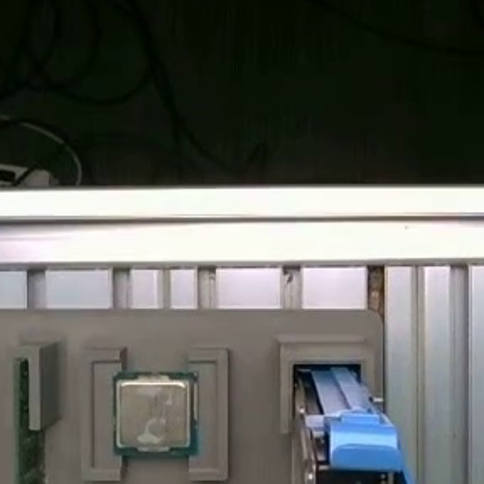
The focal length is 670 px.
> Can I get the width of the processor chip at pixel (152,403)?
3.5 cm
